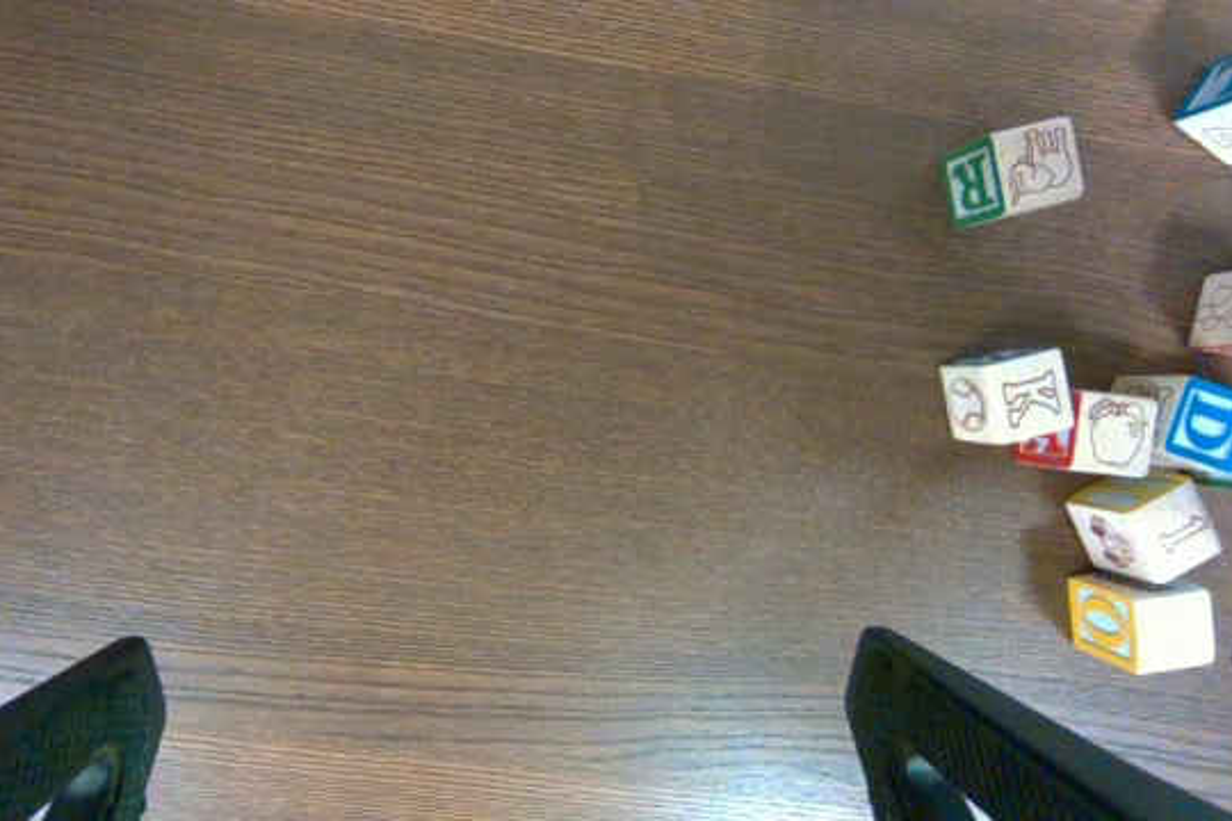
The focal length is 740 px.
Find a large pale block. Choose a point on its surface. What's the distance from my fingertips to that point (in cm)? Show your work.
Where the fingertips would meet: pixel (503, 674), depth ≈ 9.5 cm
Large pale block: pixel (1139, 623), depth ≈ 27.6 cm
Ahead = object depth - fingertip depth = 27.6 - 9.5 = 18.1 cm
Right of the fingertips ≈ 23.8 cm
Down from the fingertips ≈ 4.6 cm
Distance = √(ahead² + right² + down²) = √(18.1² + 23.8² + 4.6²) = 30.3 cm
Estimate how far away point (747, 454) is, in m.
0.296
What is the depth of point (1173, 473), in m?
0.289
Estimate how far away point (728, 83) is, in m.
0.291
